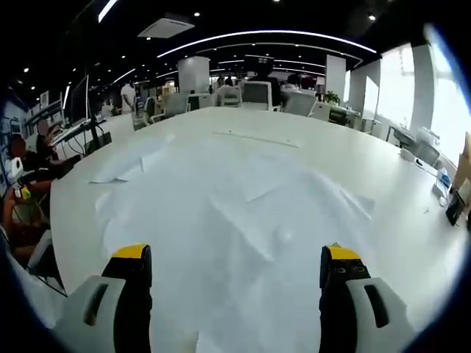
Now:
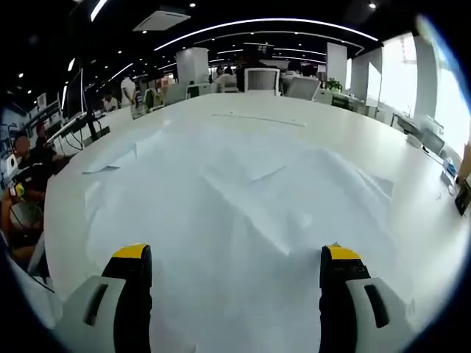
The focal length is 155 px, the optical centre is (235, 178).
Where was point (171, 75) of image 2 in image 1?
[172, 82]
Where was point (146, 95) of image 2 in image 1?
[147, 104]
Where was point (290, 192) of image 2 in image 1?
[279, 211]
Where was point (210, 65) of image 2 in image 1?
[210, 75]
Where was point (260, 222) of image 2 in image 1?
[253, 236]
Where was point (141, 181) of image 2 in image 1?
[149, 196]
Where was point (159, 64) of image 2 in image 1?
[161, 71]
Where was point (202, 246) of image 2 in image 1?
[205, 254]
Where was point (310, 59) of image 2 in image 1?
[309, 71]
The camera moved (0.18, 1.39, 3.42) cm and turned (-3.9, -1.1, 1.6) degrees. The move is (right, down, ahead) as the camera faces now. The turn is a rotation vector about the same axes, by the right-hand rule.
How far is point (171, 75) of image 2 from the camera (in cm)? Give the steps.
In image 1: (172, 82)
Lens distortion: too large to triangulate
Depth ≈ 494.6 cm
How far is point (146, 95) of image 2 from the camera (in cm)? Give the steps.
In image 1: (147, 104)
Lens distortion: too large to triangulate
Depth ≈ 195.0 cm
